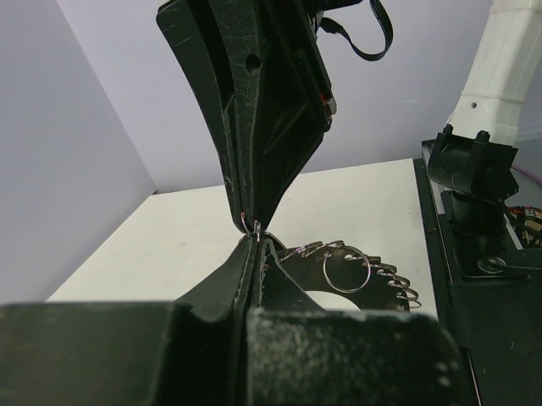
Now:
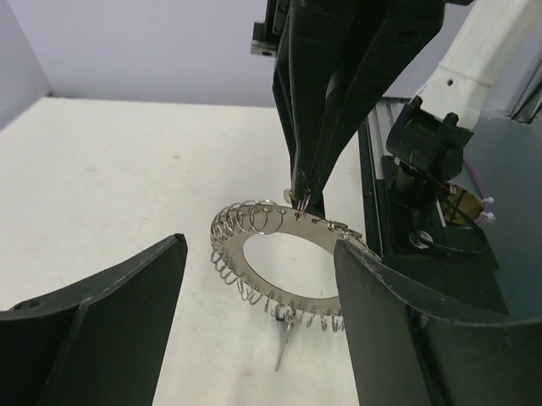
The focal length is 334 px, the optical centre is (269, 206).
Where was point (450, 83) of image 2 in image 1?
[474, 106]
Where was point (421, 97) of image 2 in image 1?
[451, 124]
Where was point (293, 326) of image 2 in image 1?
hidden
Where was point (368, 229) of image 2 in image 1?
[434, 263]
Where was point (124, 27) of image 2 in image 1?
[203, 130]
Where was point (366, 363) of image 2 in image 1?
on the gripper
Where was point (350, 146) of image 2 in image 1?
[408, 189]
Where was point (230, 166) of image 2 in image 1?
[295, 224]
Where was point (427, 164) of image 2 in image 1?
[468, 184]
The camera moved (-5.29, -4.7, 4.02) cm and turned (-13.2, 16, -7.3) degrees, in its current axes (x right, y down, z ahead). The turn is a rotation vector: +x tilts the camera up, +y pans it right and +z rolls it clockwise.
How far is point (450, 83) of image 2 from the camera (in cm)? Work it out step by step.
Match in image 1: (474, 106)
Lens distortion: small
Corrected for the turn = (474, 106) rotated by (13.2, -16, 7.3) degrees = (388, 55)
Shift in x = 388 - 450 = -62 px
Pixels from centre = 388 - 269 = 119 px
Depth = (focal length × move right - pixels from centre × move ahead) / shift = (334 × (-5.29) - 119 × 4.02) / (-62) = (-1766.86 - 478.38) / (-62) = -2245.24 / (-62) = 36.2 cm
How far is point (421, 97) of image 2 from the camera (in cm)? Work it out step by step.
Match in image 1: (451, 124)
Lens distortion: small
Corrected for the turn = (451, 124) rotated by (13.2, -16, 7.3) degrees = (365, 68)
Shift in x = 365 - 421 = -56 px
Pixels from centre = 365 - 269 = 96 px
Depth = (focal length × move right - pixels from centre × move ahead) / shift = (334 × (-5.29) - 96 × 4.02) / (-56) = (-1766.86 - 385.92) / (-56) = -2152.78 / (-56) = 38.4 cm
